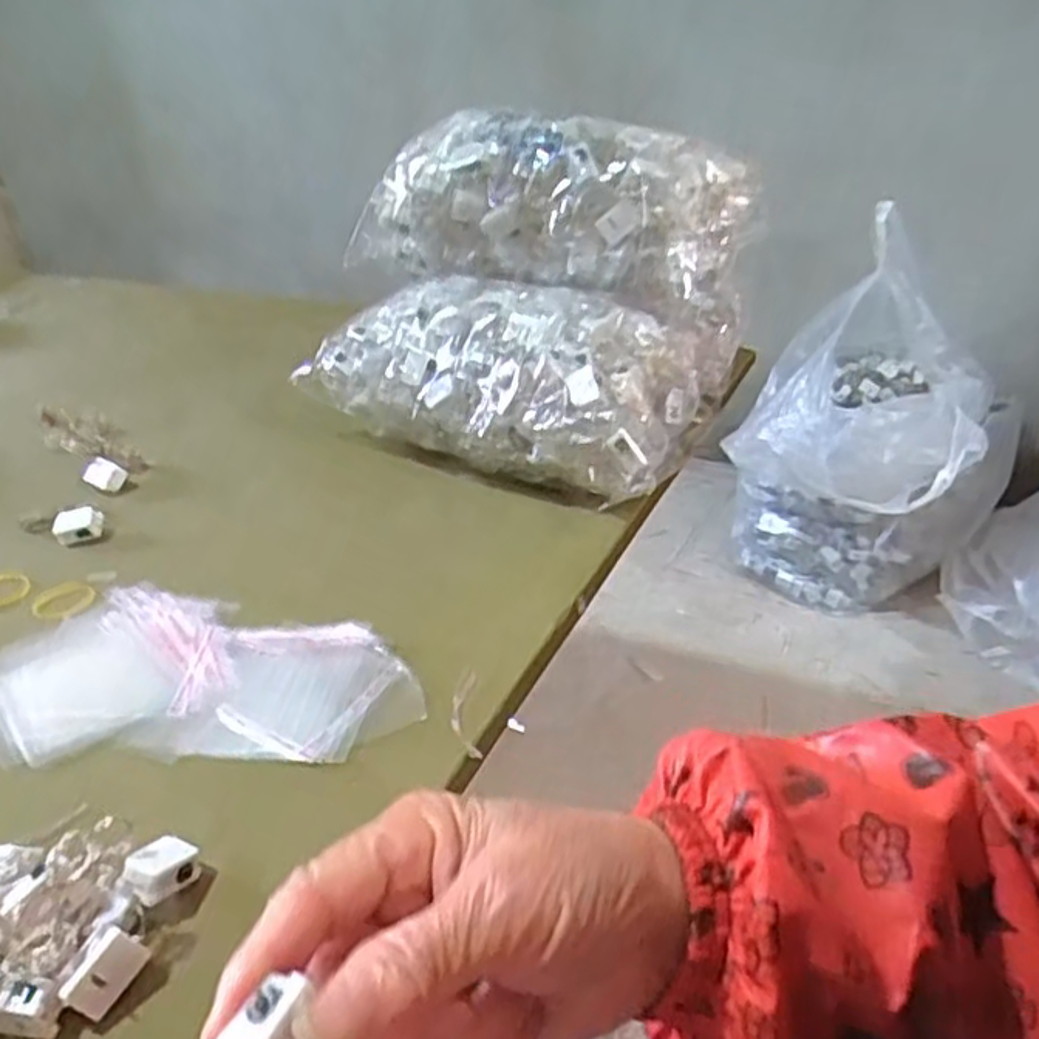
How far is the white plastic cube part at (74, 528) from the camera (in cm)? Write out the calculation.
Endpoints: (51, 528), (105, 528)
True size: about 3.5 cm
Size in the image = 105 - 51 = 54 px
Focal length: about 930 px
Depth = focal length * true size / size in the image = 930 * 3.5 / 54 = 60.3 cm
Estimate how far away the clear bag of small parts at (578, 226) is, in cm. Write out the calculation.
Endpoints: (379, 179), (748, 233)
True size: about 27.0 cm
Size in the image = sqrt((748 - 379)^2 + (233 - 179)^2) = 373 px
Depth = focal length * true size / size in the image = 930 * 27.0 / 373 = 67.3 cm
